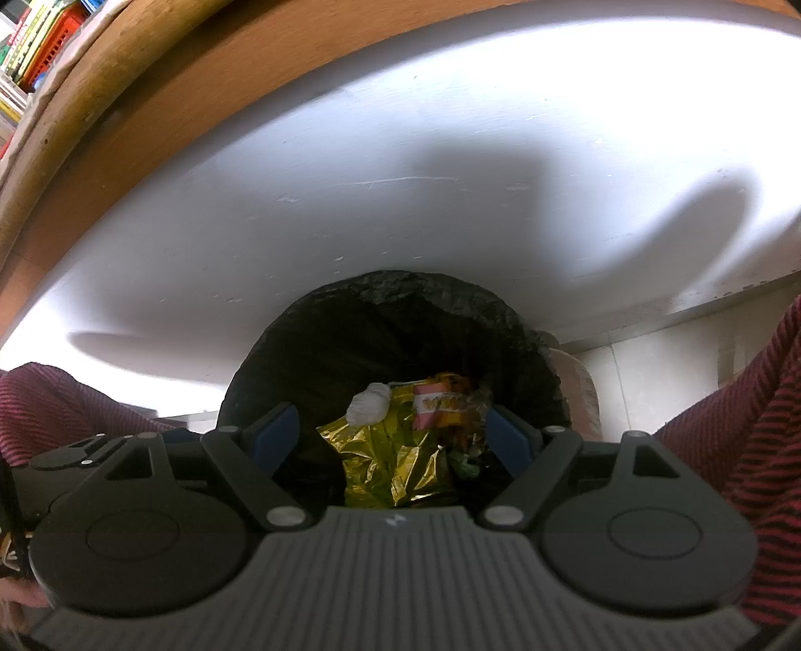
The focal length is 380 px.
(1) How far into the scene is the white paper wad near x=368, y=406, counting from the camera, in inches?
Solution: Approximately 14.1 inches.
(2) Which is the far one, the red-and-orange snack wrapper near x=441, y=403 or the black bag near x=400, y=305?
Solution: The red-and-orange snack wrapper, it's more distant.
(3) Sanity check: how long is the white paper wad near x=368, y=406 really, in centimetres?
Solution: Probably 5.4 centimetres.
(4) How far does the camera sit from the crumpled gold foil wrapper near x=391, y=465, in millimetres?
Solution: Estimated at 344 millimetres.
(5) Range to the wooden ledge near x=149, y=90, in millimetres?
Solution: Around 97 millimetres.
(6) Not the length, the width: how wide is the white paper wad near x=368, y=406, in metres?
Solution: Maybe 0.035 metres.
